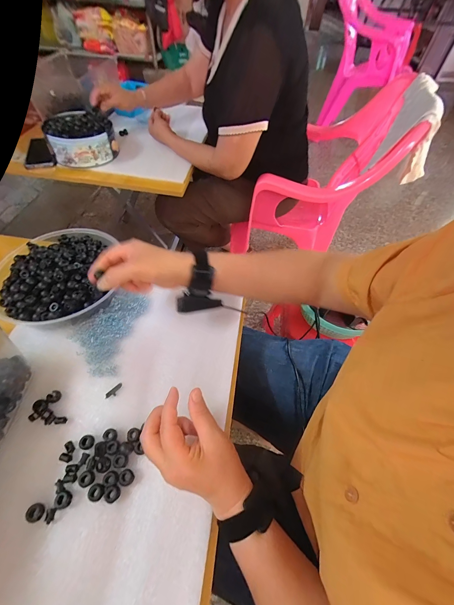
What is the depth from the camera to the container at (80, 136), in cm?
74.5
